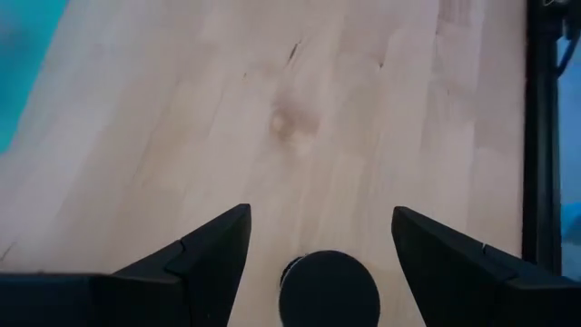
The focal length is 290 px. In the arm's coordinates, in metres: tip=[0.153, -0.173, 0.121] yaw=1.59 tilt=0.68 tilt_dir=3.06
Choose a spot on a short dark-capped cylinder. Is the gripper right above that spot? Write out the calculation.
Short dark-capped cylinder: pixel (327, 288)
Spot straight below the gripper: (292, 244)
Error right in the image ≈ 0.008 m
Error up in the image ≈ -0.026 m
Image right, in the arm's axes = (cos(yaw), sin(yaw)) = (cos(1.59), sin(1.59)) = (-0.019, 1.000)
Image up, in the arm's axes = (-sin(yaw), cos(yaw)) = (-1.000, -0.019)
Move = error right * image right + error up * image up = 0.008 * (-0.019, 1.000) + (-0.026) * (-1.000, -0.019) = (0.026, 0.008) m
Target = tip + move = (0.153, -0.173) + (0.026, 0.008) = (0.179, -0.165) m
Distance to move = sqrt(0.026^2 + 0.008^2) = 0.027 m
Lined up (within 0.02 m)? 0.027 >= 0.02, so no
